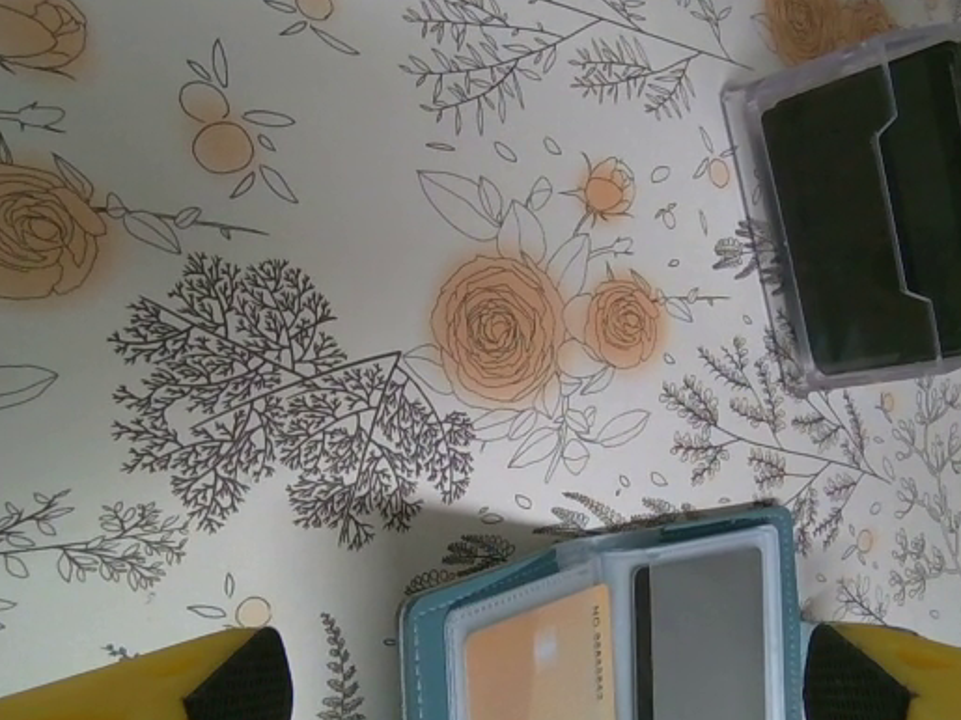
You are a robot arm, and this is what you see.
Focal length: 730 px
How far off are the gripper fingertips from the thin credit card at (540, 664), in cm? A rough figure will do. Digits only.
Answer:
8
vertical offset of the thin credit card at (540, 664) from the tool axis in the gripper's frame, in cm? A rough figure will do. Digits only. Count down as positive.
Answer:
6
